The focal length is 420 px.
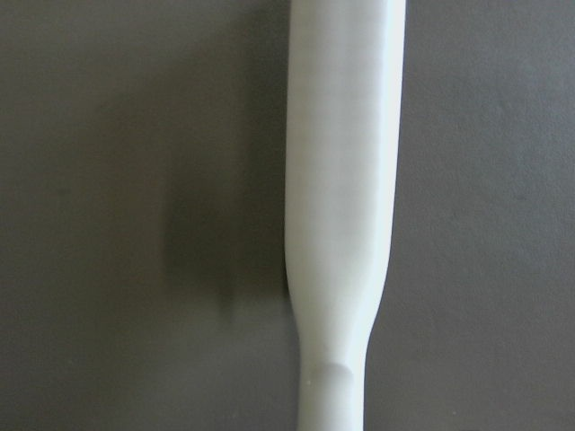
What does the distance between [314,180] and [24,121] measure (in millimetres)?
162

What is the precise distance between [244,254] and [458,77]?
0.132m

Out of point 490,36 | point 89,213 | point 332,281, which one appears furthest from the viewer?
point 89,213

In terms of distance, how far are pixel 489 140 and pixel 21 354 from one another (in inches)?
10.37

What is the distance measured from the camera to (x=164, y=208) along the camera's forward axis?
209 mm

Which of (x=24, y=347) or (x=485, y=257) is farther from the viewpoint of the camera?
(x=24, y=347)

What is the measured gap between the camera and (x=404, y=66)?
0.638 ft

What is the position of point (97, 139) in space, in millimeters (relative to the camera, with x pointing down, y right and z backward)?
(-37, -96, -208)

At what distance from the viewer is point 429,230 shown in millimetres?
201

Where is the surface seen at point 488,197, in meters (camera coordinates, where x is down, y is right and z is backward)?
(-0.008, 0.095, -0.197)

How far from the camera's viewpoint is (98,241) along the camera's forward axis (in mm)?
213

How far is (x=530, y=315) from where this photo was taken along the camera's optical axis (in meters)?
0.201

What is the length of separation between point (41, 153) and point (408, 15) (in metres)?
0.192

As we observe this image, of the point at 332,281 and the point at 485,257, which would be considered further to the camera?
the point at 485,257

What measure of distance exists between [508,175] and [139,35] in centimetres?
18.9

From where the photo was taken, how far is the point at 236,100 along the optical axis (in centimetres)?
20.1

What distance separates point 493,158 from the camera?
195 mm

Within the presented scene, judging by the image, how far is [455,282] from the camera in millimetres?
202

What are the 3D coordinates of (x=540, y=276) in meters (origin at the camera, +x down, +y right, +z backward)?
(0.030, 0.121, -0.199)

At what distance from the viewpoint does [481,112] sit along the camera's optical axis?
7.63 inches

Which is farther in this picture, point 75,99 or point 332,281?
point 75,99

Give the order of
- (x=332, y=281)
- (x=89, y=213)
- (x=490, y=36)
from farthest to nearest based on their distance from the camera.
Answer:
1. (x=89, y=213)
2. (x=490, y=36)
3. (x=332, y=281)

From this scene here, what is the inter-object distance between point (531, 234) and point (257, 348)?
14.5 centimetres
